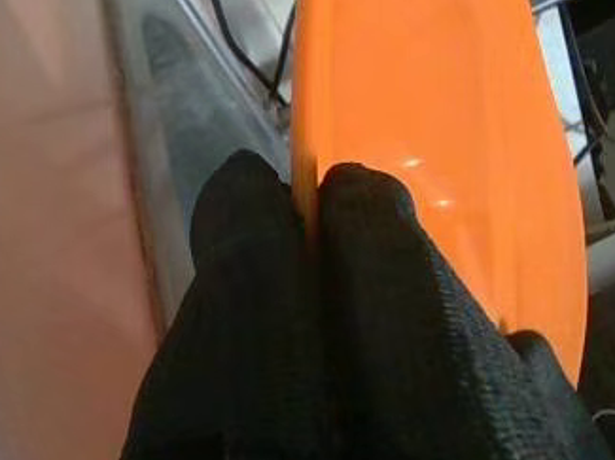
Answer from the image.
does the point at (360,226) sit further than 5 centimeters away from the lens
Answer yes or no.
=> Yes
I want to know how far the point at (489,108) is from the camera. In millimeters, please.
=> 218 millimeters or so.
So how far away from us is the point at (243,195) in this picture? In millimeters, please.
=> Estimated at 83 millimeters.
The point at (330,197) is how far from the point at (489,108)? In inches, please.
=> 5.6 inches
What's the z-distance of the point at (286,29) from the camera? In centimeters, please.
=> 58.5 centimeters, roughly.
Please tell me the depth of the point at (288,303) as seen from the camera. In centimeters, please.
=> Estimated at 7.0 centimeters.
